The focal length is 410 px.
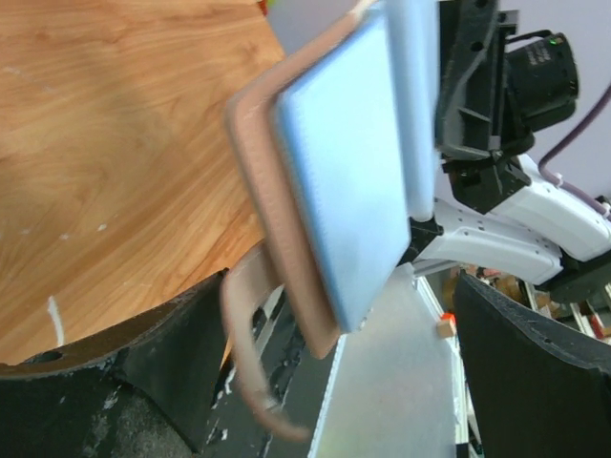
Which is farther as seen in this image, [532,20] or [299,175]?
[532,20]

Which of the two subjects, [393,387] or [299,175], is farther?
[393,387]

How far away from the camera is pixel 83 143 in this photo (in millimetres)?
300

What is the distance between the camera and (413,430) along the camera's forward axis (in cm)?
58.8

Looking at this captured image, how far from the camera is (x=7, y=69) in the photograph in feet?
0.90

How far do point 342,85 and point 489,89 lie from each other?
0.589ft

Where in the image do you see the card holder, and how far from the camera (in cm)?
(347,182), 11.8 cm

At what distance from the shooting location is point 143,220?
320 mm

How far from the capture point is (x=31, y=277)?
24.3 centimetres

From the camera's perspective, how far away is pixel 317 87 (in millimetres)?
96

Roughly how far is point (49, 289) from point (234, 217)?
18.7 centimetres

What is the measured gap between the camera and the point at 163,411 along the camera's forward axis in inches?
3.72

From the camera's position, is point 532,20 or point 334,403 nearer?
point 334,403

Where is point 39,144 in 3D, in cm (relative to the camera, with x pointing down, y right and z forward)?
(-5.3, -16.4, 27.3)

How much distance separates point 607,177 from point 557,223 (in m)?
0.36

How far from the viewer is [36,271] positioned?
246mm

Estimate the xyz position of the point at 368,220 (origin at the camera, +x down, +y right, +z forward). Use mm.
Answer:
(-3, 21, 135)

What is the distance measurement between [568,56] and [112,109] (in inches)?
13.82
